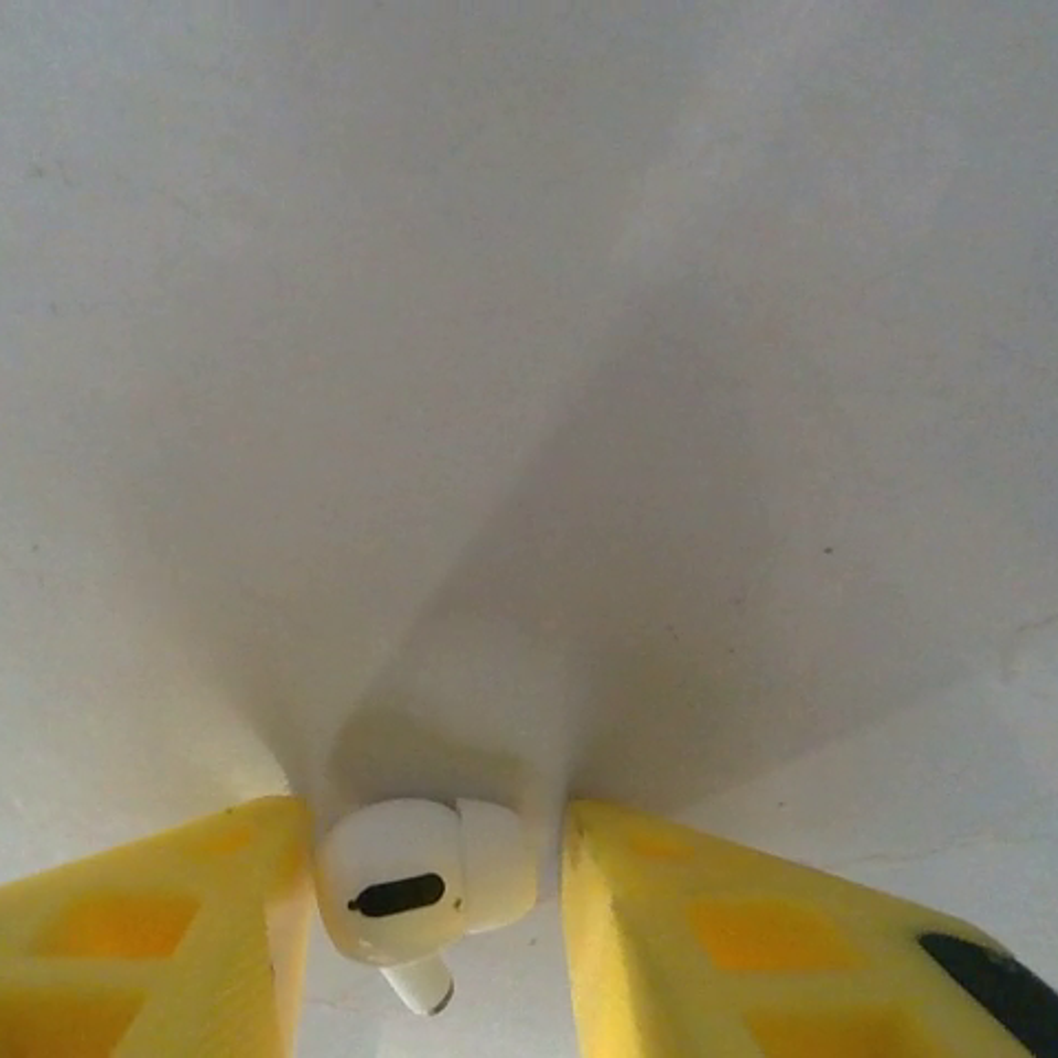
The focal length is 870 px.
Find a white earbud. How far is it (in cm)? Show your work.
Position in the image: (404, 882)
Edge pixels: (352, 958), (489, 803)
Size in pixels = sqrt((489 - 352)^2 + (958 - 803)^2) = 207 px
Real size ≈ 2.0 cm
Distance from the camera = focal length * real size / size in pixels = 870 * 2.0 / 207 = 8.4 cm
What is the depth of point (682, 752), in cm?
8.6
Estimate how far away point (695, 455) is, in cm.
6.9
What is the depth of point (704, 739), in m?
0.085
